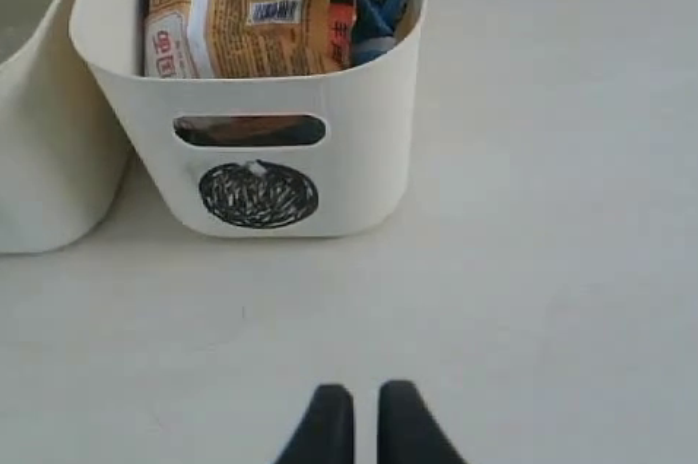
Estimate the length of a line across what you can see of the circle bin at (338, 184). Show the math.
Real size: about 15.5 cm
Edges: (98, 79), (415, 79)
Apparent size = 415 - 98 = 317 px
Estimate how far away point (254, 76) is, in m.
0.42
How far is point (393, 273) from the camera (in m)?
0.44
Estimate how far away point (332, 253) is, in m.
0.45
